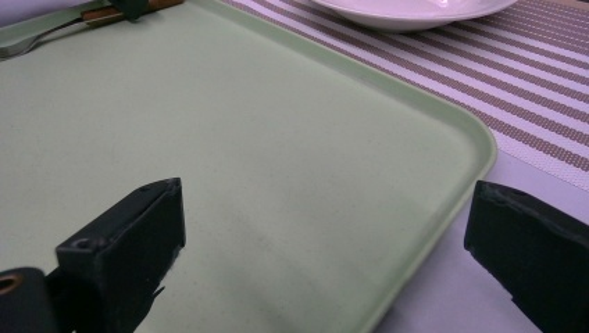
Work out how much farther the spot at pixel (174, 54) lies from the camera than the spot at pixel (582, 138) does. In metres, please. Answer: Roughly 0.073 meters farther from the camera.
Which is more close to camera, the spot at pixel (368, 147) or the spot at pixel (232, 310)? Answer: Pretty sure it's the spot at pixel (232, 310).
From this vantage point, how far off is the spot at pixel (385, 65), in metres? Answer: Close to 0.238 meters.
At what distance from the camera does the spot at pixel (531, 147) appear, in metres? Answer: Close to 0.177 meters.
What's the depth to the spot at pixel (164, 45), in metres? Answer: Around 0.265 meters.
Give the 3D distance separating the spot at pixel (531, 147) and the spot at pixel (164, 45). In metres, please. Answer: Close to 0.286 meters.
